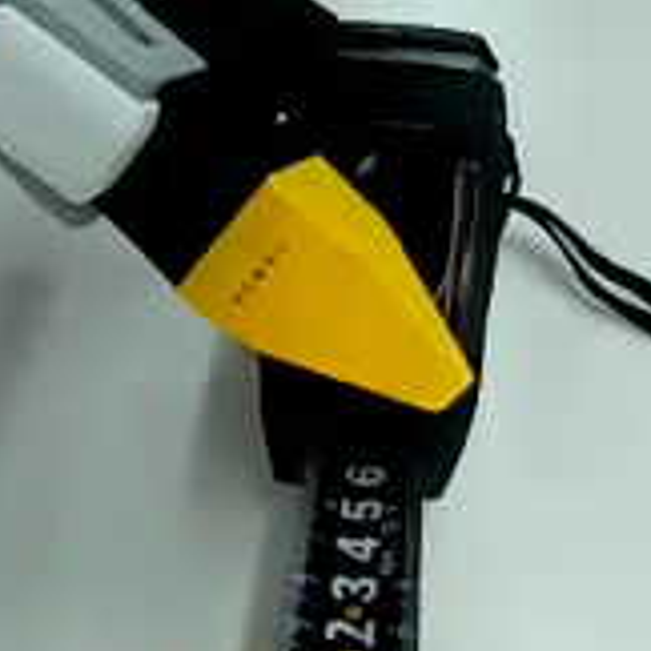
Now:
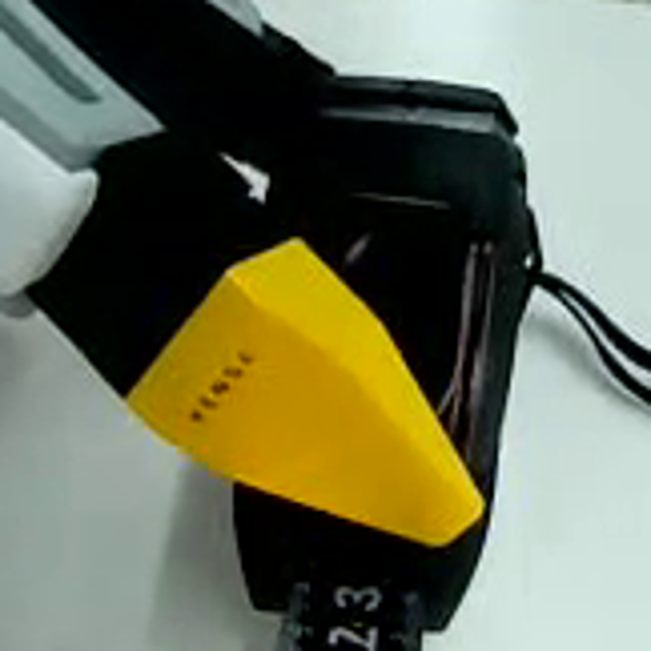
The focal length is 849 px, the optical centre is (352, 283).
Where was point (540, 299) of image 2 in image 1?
[517, 219]
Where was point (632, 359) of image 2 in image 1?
[601, 272]
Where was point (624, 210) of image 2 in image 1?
[603, 151]
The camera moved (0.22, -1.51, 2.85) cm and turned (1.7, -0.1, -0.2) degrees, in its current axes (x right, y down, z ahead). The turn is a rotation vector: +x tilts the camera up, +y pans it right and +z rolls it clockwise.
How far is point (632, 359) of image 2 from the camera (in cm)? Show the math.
Same point in image 1: (601, 272)
Lens distortion: too large to triangulate
Estimated depth ≈ 21.4 cm
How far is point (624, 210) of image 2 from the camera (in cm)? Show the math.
Same point in image 1: (603, 151)
Lens distortion: too large to triangulate
Estimated depth ≈ 27.6 cm
